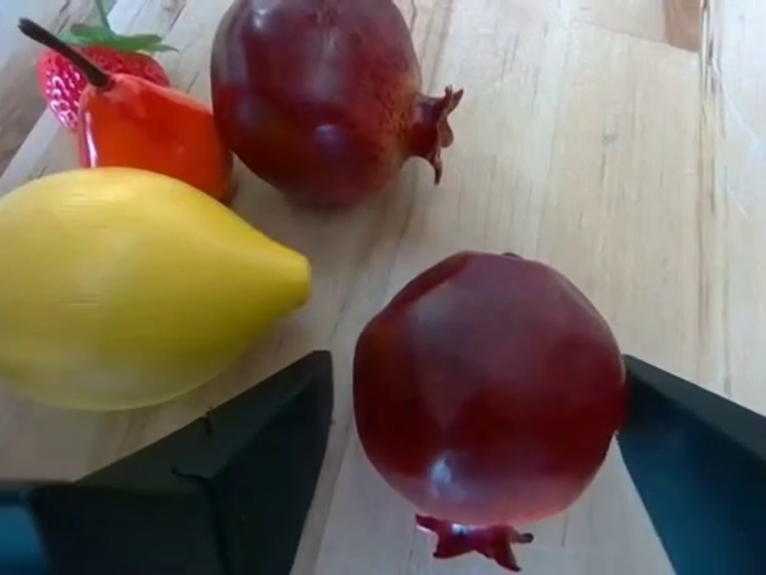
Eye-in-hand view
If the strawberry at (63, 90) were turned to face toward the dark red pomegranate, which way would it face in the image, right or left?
right
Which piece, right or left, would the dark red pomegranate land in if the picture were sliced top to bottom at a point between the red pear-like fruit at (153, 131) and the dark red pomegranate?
right
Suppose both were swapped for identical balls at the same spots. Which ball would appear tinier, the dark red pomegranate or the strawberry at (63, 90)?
the strawberry
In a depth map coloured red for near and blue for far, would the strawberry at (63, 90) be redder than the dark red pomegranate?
no
